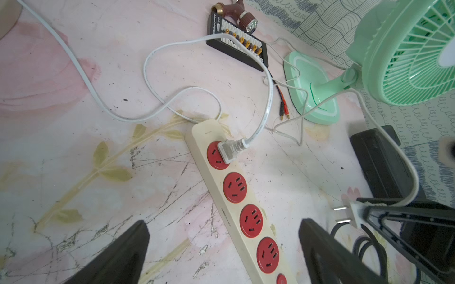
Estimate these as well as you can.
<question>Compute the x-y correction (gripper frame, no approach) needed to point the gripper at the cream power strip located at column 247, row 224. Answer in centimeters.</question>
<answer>Right 2.9 centimeters, down 9.5 centimeters.</answer>
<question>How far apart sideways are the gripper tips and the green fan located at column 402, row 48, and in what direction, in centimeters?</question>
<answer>Right 26.1 centimeters.</answer>
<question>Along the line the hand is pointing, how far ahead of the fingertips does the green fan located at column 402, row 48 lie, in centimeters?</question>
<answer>20.1 centimeters.</answer>
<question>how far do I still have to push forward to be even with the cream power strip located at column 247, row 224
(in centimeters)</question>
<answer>7.2 centimeters.</answer>
